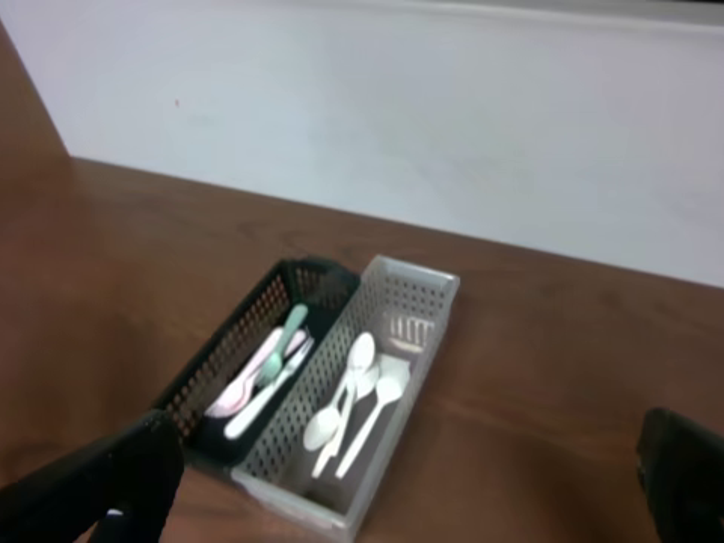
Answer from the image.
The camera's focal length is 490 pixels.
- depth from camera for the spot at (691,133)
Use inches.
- 22.7 inches.
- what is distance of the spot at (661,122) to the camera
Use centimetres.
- 58.4 centimetres.
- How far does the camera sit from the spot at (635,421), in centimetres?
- 56.1 centimetres.
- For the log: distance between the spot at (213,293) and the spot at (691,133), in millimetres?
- 702 millimetres.
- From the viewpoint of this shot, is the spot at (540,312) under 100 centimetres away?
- Yes.
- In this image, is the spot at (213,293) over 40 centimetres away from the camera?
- Yes.
